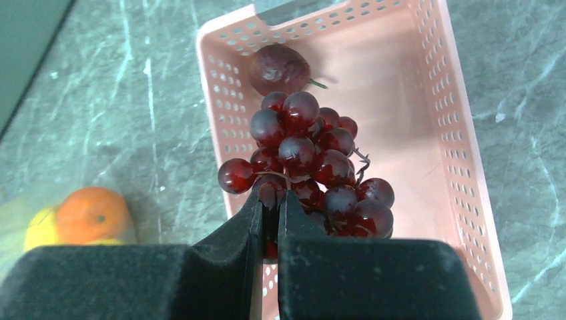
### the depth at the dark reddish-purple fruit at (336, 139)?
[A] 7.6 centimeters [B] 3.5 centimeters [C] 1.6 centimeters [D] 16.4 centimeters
D

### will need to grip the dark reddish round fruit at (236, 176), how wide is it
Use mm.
20 millimeters

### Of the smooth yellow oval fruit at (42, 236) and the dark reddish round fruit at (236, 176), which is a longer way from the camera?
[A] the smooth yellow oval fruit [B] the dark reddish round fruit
A

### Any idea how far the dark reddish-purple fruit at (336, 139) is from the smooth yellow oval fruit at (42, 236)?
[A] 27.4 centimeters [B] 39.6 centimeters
B

